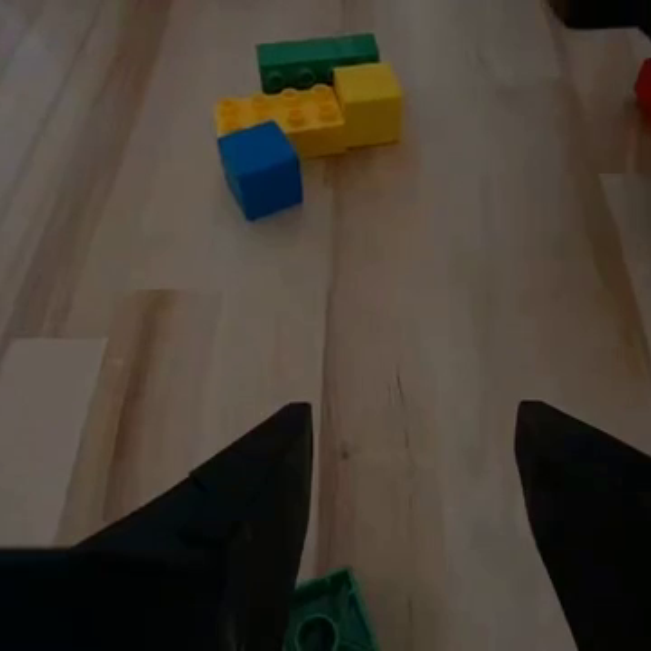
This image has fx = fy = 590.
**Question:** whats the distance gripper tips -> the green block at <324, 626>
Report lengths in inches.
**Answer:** About 3.8 in.

